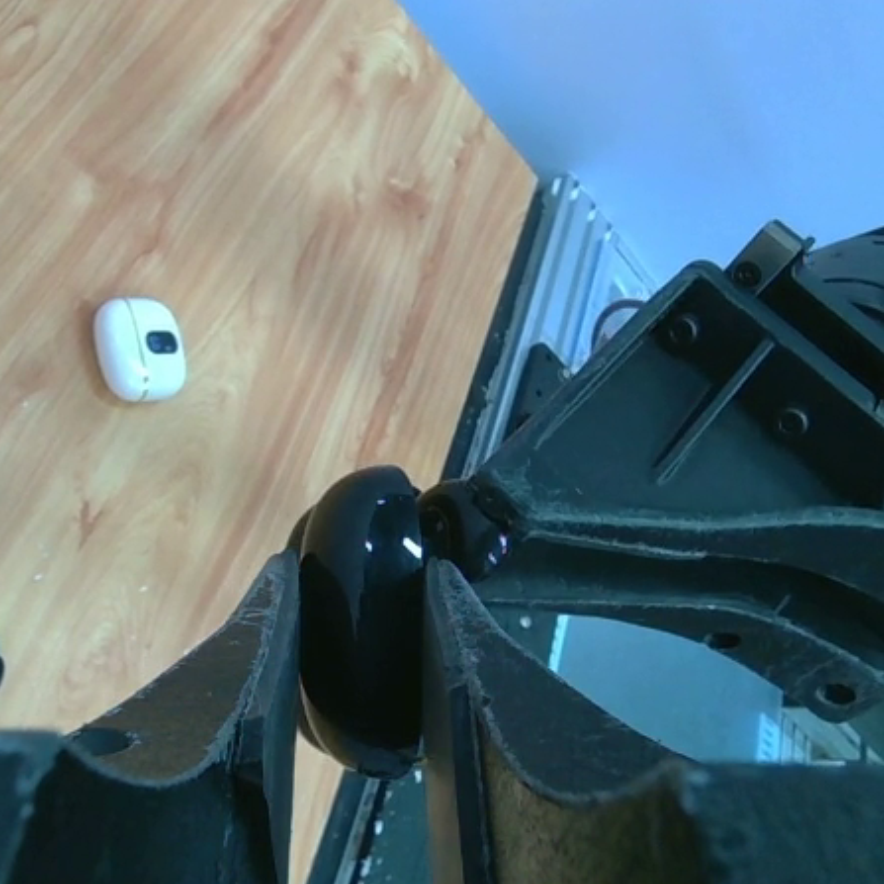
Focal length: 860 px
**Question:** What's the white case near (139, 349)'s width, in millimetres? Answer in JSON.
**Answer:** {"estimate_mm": 43}

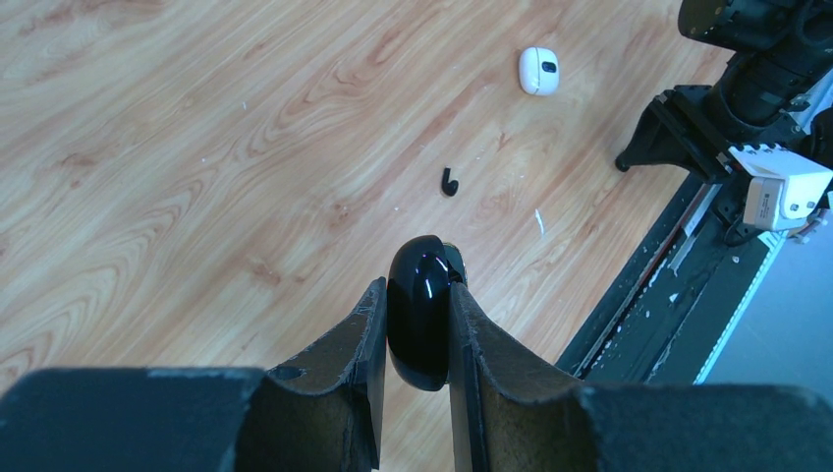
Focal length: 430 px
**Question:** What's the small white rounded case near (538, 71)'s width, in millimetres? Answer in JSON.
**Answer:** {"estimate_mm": 44}

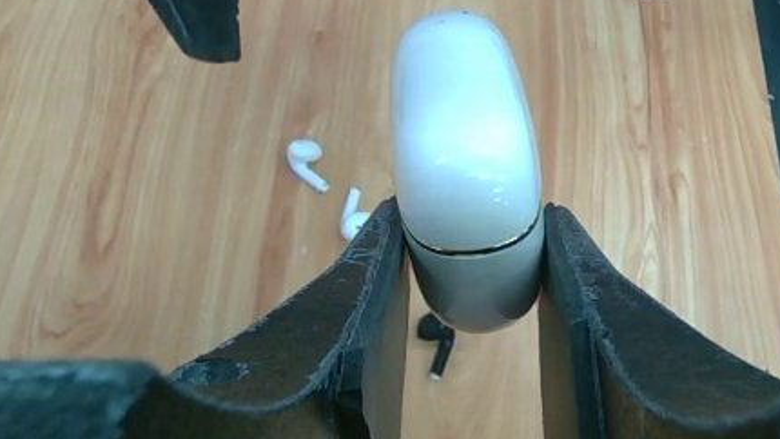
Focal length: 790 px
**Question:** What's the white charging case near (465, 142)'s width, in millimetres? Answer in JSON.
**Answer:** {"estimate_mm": 21}

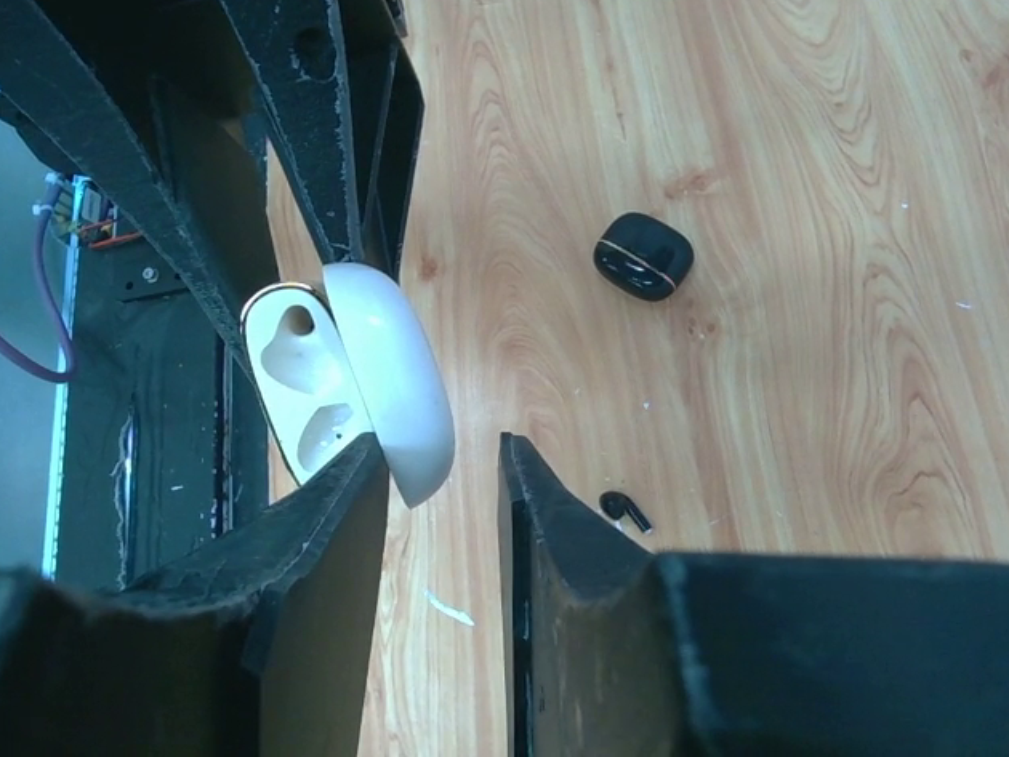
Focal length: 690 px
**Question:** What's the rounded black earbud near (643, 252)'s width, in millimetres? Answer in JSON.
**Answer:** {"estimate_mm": 52}

